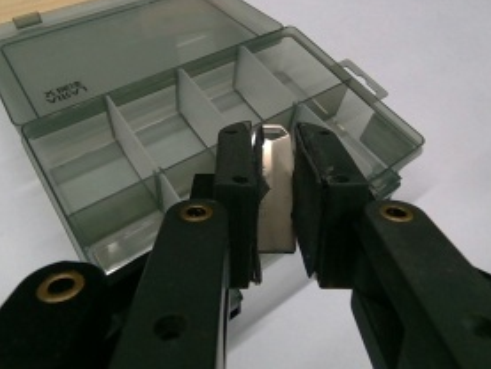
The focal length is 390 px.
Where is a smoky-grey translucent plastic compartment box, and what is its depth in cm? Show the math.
Pixel: (133, 100)
Edge pixels: (31, 154), (353, 64)
Size in pixels = sqrt((353 - 31)**2 + (154 - 64)**2) = 334 px
Real size ~ 21.8 cm
Distance from the camera = focal length * real size / size in pixels = 390 * 21.8 / 334 = 25.5 cm
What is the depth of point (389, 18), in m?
0.38
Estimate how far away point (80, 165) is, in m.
0.24
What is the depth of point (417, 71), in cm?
33.6
